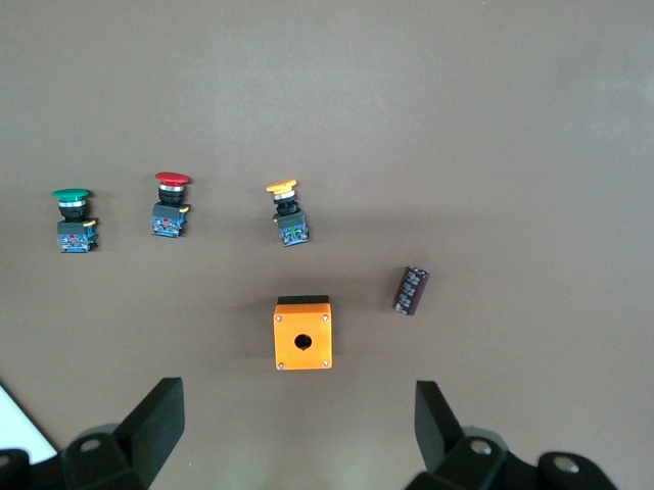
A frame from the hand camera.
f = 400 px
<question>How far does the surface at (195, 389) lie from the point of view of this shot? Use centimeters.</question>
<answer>About 58.4 centimeters</answer>
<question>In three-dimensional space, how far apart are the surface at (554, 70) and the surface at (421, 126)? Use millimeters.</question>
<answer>About 180 millimeters</answer>
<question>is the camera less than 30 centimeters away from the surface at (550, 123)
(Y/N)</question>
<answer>N</answer>
